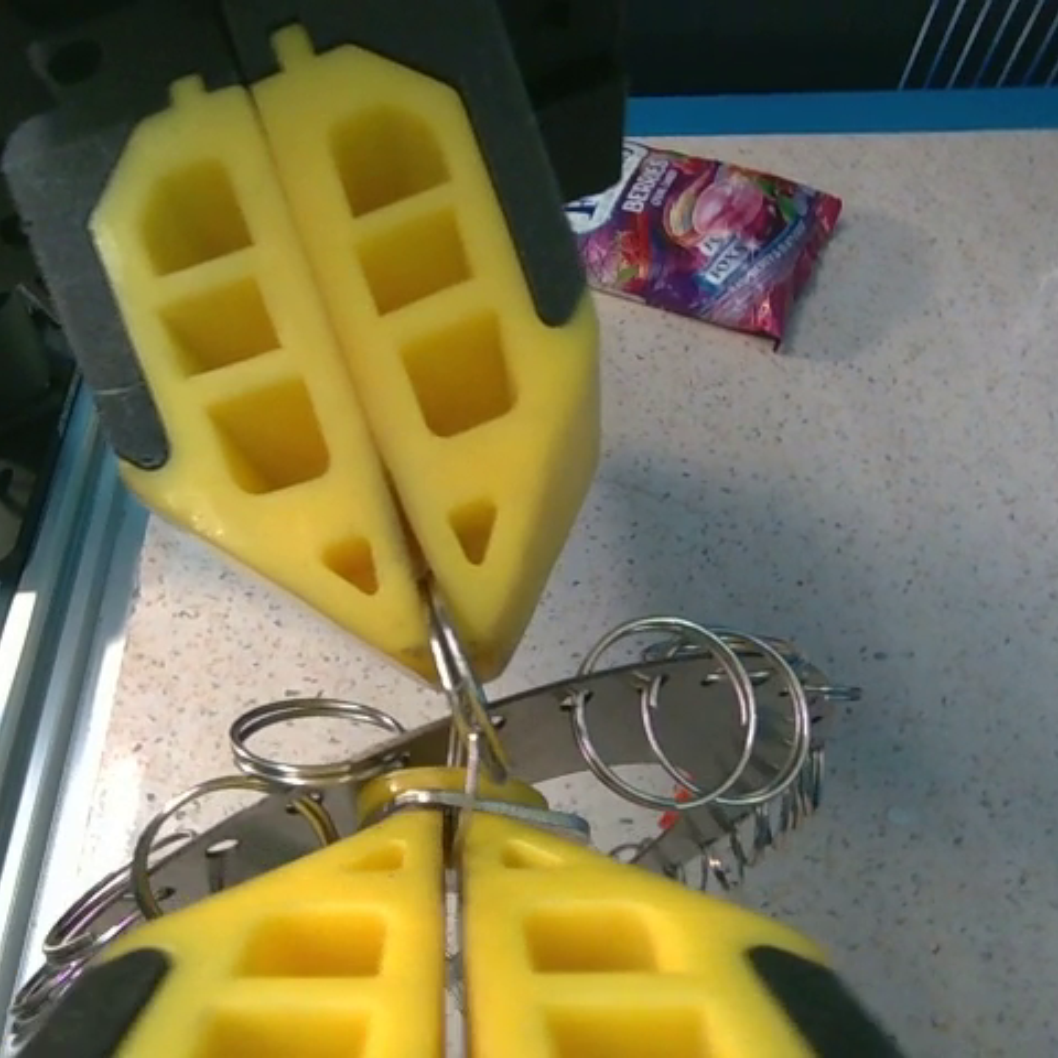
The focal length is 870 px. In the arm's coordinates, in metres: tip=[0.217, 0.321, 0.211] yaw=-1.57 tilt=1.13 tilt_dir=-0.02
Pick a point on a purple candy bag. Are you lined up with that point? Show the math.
Purple candy bag: at (708, 241)
Spot straight below the gripper: below the image
Error right in the image ≈ 0.144 m
Error up in the image ≈ 0.370 m
Image right, in the arm's axes = (cos(yaw), sin(yaw)) = (cos(-1.57), sin(-1.57)) = (0.001, -1.000)
Image up, in the arm's axes = (-sin(yaw), cos(yaw)) = (1.000, 0.001)
Move = error right × image right + error up × image up = 0.144 × (0.001, -1.000) + 0.370 × (1.000, 0.001) = (0.370, -0.144) m
Goal = tip + move = (0.217, 0.321) + (0.370, -0.144) = (0.587, 0.177) m
Distance to move = √(0.370² + (-0.144)²) = 0.397 m
Lined up (within 0.02 m)? 0.397 ≥ 0.02, so no
